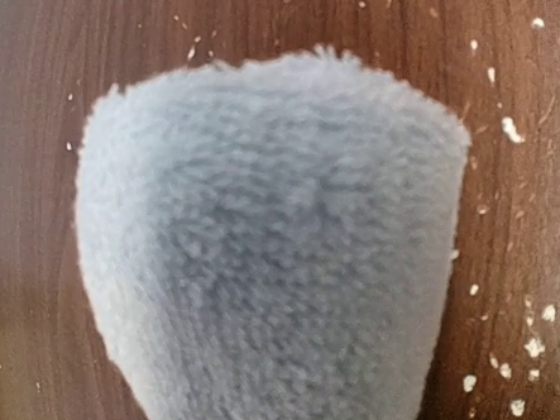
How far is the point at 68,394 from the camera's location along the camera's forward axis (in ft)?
0.56

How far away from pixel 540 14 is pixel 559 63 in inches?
0.48

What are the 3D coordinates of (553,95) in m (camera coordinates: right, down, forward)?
(0.058, -0.024, 0.076)

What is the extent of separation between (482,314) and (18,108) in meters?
0.23

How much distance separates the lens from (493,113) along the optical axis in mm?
83

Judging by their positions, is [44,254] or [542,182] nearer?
[542,182]

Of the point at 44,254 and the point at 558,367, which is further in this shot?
the point at 44,254

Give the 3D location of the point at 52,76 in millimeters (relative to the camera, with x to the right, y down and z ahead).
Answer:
(-107, -61, 173)

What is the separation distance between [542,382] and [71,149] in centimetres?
18.0

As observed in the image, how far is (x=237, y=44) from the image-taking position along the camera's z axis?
117 millimetres

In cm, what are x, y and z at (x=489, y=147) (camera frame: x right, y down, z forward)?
(4.5, -1.3, 8.4)

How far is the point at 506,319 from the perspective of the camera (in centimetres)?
8.2

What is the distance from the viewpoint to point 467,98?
0.280 ft

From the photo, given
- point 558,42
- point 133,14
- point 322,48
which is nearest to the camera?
point 558,42

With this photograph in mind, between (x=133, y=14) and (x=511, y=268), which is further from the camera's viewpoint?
(x=133, y=14)

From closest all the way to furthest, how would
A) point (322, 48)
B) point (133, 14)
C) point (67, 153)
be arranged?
point (322, 48) < point (133, 14) < point (67, 153)

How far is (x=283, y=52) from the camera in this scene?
0.358ft

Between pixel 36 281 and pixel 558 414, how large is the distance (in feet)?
0.69

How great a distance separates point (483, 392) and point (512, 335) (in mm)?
15

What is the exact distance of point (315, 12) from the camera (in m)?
0.10

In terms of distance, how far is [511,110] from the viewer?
0.08 m

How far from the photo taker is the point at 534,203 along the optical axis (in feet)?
0.26

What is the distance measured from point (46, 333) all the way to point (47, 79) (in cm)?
12.2
